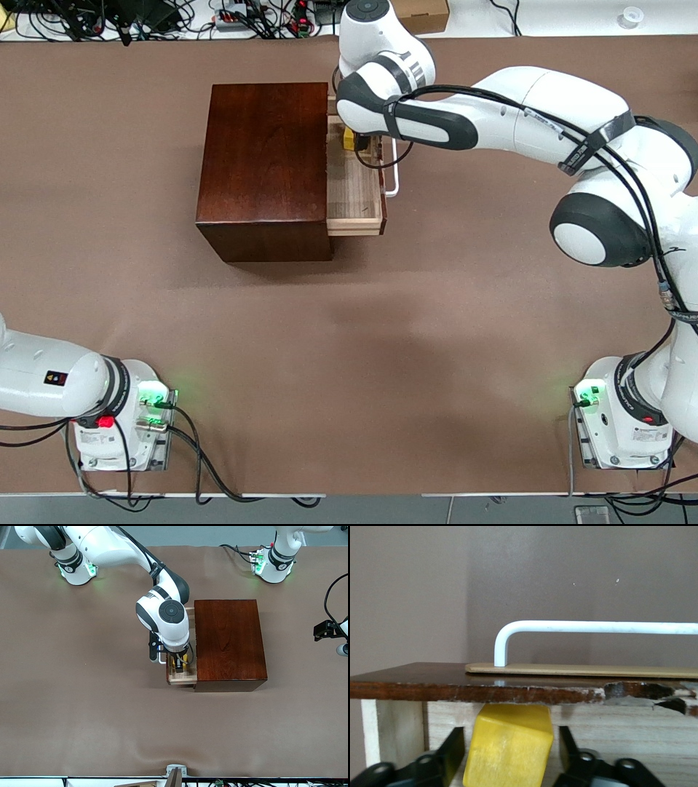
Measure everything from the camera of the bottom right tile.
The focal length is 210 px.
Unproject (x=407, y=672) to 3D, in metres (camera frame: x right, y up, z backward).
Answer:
(-0.078, -0.010, -0.137)

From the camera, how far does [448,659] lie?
0.289 metres

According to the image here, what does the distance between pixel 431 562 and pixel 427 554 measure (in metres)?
0.012

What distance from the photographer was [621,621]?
0.271 metres

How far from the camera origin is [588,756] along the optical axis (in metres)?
0.109

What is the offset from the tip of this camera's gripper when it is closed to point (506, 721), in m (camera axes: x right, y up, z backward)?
(-0.001, 0.021, 0.035)

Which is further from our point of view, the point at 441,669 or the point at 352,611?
the point at 352,611

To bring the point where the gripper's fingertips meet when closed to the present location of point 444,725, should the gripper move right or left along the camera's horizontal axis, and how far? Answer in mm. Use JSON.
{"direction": "left", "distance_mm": 59}

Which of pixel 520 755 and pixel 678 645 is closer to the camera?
pixel 520 755

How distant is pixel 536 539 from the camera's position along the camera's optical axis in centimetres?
26.1

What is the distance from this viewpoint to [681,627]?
0.417ft

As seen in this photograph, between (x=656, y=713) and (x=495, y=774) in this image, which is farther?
(x=656, y=713)

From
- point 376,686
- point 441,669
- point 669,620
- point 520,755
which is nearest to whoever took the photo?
point 376,686

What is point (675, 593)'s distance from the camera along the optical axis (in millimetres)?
262

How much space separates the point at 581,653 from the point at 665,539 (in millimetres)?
170

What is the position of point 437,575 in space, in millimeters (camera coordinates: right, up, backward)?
(-115, 107, -273)

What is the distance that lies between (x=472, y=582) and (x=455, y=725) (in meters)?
0.182

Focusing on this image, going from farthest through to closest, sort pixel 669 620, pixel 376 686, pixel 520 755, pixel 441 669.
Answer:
pixel 669 620 > pixel 441 669 > pixel 520 755 > pixel 376 686

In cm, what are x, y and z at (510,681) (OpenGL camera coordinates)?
(-0.8, -1.3, -11.4)

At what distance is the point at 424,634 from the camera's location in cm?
28.5

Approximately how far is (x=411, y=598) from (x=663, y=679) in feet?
0.972

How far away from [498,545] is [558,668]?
20.2cm

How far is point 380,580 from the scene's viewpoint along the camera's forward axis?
27.8 cm

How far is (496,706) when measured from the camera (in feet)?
0.464

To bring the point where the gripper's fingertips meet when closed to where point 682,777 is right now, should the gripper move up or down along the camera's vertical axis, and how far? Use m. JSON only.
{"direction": "down", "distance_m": 0.042}

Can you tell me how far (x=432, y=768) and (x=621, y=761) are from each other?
0.308 feet

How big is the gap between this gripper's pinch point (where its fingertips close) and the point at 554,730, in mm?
37
